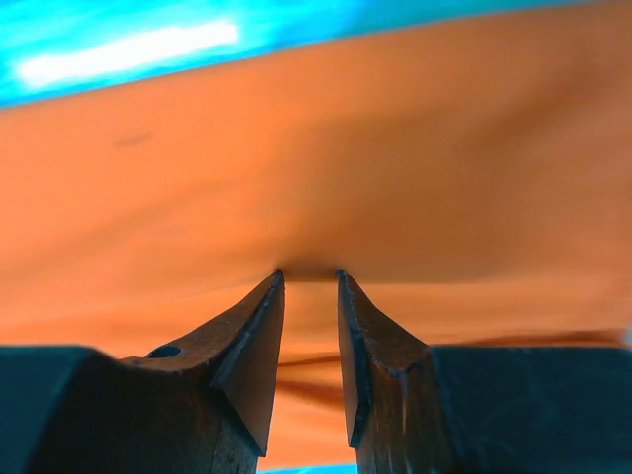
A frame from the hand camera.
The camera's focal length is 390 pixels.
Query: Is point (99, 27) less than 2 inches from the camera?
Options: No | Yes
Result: No
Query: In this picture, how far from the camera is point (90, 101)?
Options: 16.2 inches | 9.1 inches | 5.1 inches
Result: 5.1 inches
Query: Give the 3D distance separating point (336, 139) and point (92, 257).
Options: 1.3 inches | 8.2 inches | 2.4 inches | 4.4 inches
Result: 4.4 inches
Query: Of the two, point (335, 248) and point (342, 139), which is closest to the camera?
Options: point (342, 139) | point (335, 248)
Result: point (342, 139)
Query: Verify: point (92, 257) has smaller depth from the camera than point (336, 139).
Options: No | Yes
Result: No
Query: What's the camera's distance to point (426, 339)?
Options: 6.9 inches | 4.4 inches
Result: 6.9 inches
